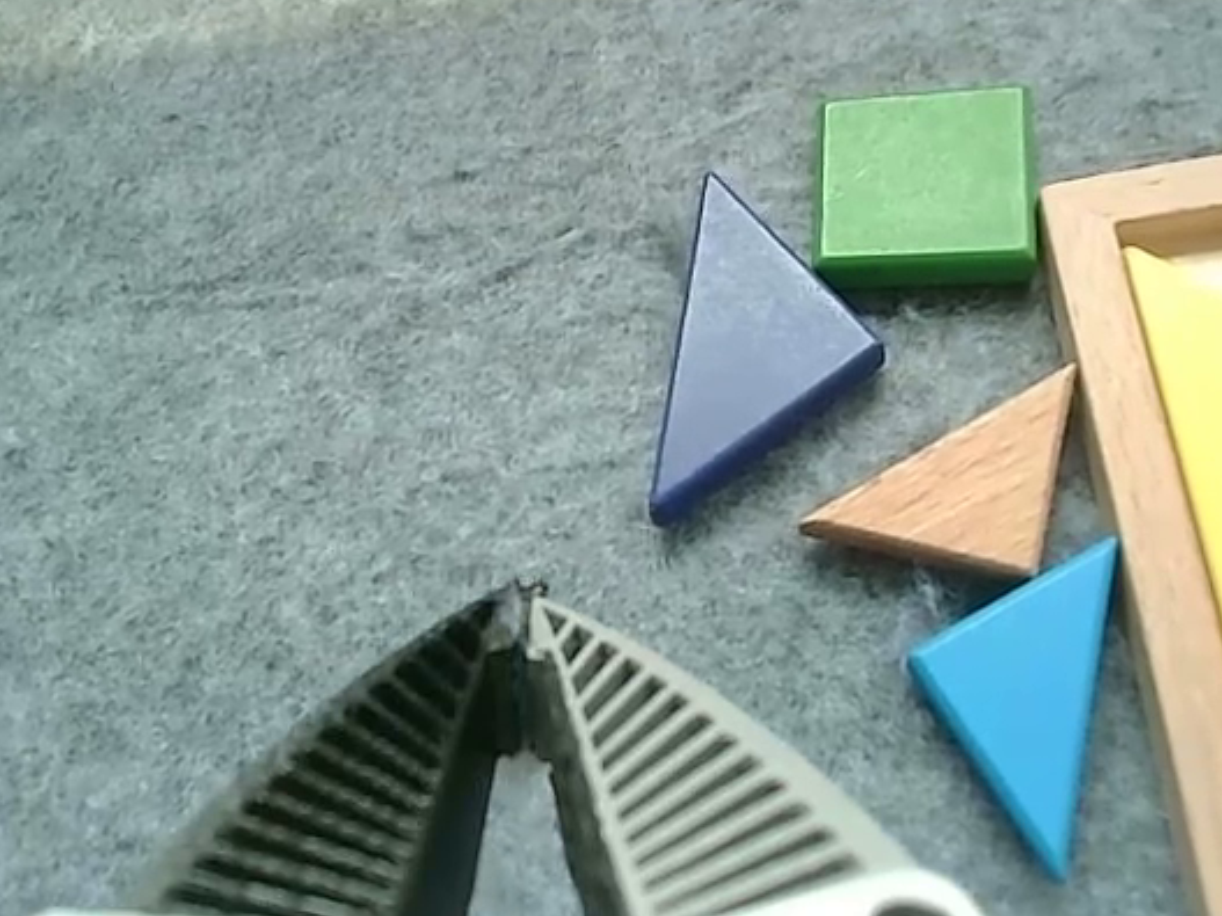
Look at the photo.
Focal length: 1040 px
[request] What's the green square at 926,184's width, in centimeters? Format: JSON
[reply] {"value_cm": 3.4}
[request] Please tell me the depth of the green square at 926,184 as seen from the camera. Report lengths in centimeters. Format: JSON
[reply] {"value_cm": 17.3}
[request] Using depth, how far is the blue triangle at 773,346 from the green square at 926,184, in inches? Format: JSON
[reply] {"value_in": 1.5}
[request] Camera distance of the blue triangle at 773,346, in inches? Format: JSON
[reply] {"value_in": 6.7}
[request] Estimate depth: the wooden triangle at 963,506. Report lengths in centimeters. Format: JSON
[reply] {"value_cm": 15.2}
